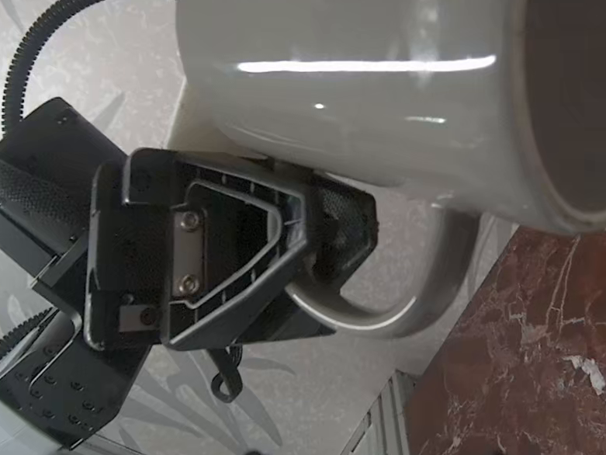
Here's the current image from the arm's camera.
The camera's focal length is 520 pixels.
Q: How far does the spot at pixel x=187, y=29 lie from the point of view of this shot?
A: 0.133 meters
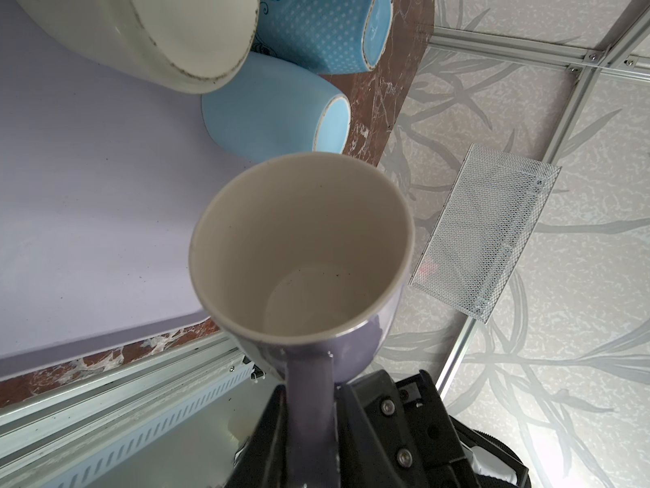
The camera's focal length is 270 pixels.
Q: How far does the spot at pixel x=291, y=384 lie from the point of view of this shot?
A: 0.076 meters
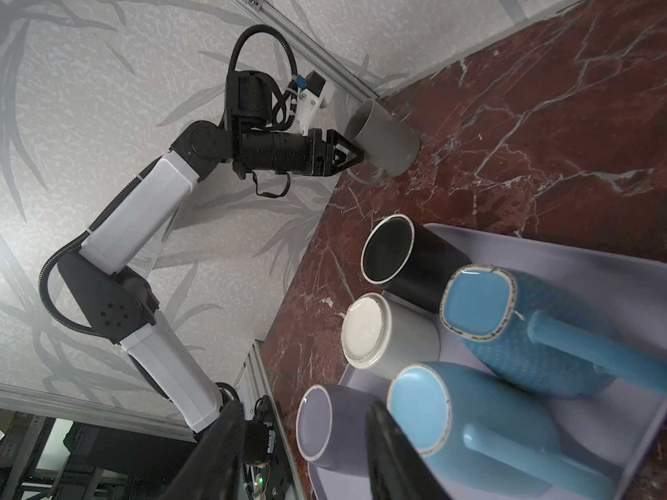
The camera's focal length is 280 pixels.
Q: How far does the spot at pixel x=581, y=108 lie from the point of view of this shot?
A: 0.319 meters
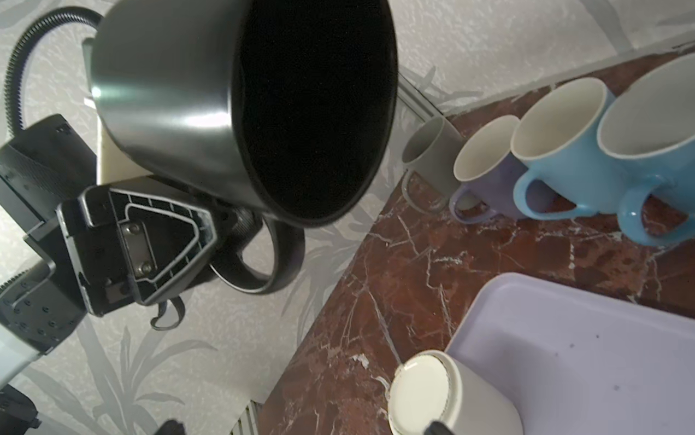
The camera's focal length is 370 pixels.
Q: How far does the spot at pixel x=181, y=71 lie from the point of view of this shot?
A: 0.099 meters
